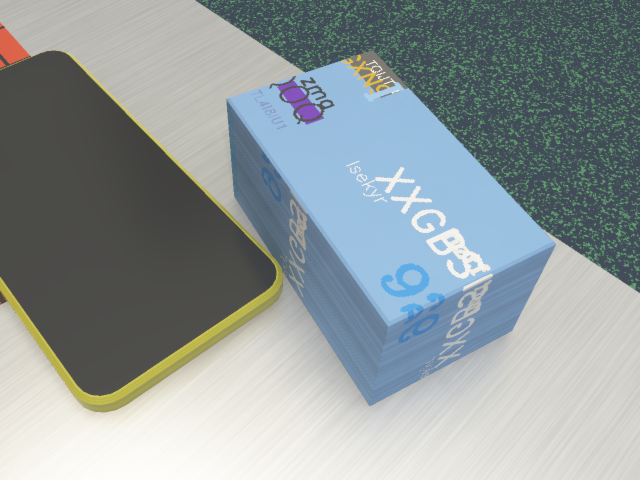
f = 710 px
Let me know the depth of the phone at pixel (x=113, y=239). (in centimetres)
22.8cm or so.
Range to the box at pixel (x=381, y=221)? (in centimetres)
Estimated at 18.8cm.
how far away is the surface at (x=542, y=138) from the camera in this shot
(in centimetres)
Depth: 125.7cm.
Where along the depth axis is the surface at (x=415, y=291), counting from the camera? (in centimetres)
17.5cm, roughly.
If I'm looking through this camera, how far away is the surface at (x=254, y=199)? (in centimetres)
23.0cm or so.
